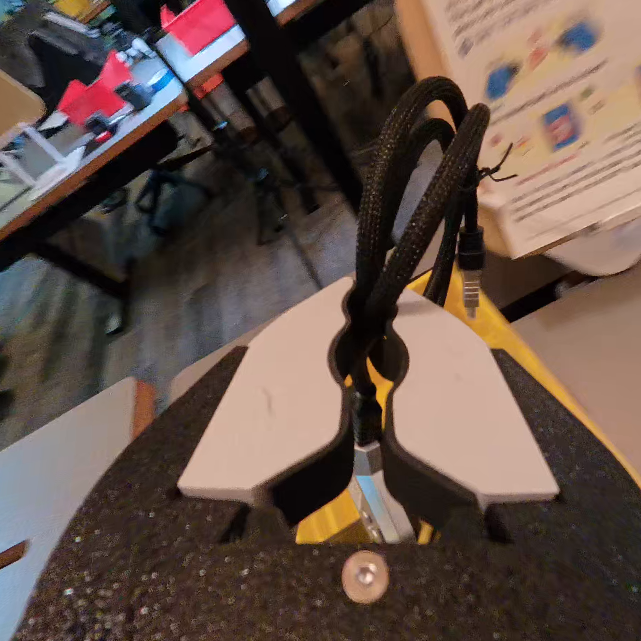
Between the bin at [494, 323] and the spot at pixel [366, 69], the distance is two hundred forty-three centimetres.
In this image, the depth of the bin at [494, 323] is roughly twenty-eight centimetres.
Of the spot at pixel [222, 413] and the spot at pixel [271, 253], the shallower in depth is the spot at pixel [222, 413].
Looking through the camera, the spot at pixel [309, 338] is about ten centimetres away.
Between the spot at pixel [366, 69] and the spot at pixel [26, 184], the greater distance from the camera belongs to the spot at pixel [366, 69].
The spot at pixel [213, 322] appears at a camera distance of one hundred seventy-five centimetres.
Measured in 3D, the distance from the spot at pixel [143, 502] to the spot at pixel [213, 322] is one hundred seventy-four centimetres.
